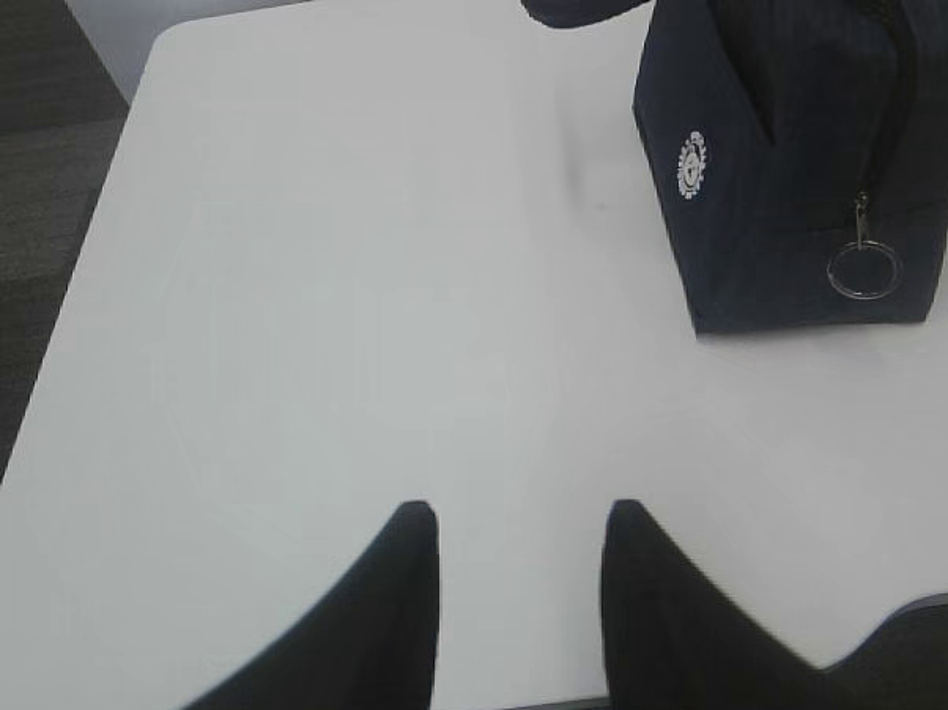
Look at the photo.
Q: To have my jaws aim straight at the small round white logo @ (692,166), which way in my camera view: up or down?
A: up
Q: Along the direction of approach, how far does the small round white logo @ (692,166) lie ahead of the tips? Report lengths in inches. Number only.
A: 9.8
Q: In which direction and by how much should the end effector translate sideways to align with the small round white logo @ (692,166)? Report lengths in inches. Number only. Positive means left.
A: -3.0
